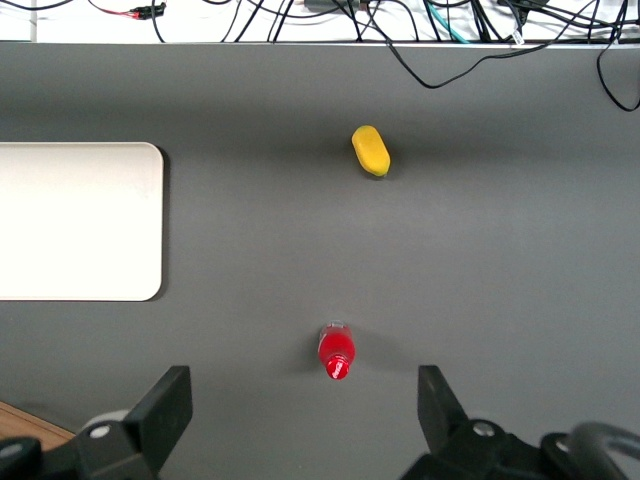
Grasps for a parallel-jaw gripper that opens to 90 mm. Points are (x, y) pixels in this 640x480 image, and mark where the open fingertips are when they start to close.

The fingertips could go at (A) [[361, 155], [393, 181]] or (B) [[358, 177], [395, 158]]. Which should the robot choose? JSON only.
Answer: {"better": "B", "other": "finger_hits_object"}

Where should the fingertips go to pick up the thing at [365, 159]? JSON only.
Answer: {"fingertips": [[344, 153], [394, 151]]}

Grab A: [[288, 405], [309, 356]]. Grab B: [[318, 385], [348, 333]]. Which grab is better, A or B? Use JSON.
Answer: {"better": "B", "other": "misses"}

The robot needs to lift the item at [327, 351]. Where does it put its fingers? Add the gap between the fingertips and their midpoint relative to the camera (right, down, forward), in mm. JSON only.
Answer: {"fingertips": [[312, 356], [361, 363]], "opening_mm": 61, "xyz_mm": [15, 149, 481]}

